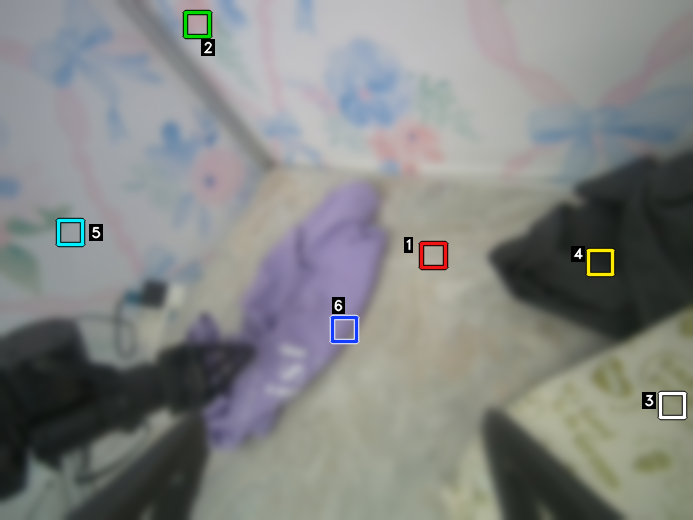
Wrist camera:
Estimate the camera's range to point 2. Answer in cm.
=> About 51.7cm.
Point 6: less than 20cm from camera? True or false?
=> False
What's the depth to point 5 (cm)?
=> Roughly 53.0cm from the viewpoint.
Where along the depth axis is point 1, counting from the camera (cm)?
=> Looks like 43.2cm.
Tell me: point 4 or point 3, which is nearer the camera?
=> It looks like point 3 is nearer.
